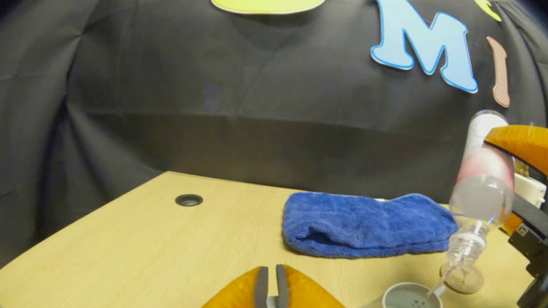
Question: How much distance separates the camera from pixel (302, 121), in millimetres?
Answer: About 508 millimetres

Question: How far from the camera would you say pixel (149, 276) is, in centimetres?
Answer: About 18.6 centimetres

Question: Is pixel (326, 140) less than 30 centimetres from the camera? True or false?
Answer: False

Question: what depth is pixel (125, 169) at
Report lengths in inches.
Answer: About 21.1 inches

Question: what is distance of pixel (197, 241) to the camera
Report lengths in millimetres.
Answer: About 283 millimetres

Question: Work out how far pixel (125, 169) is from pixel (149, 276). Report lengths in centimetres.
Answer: About 46.8 centimetres

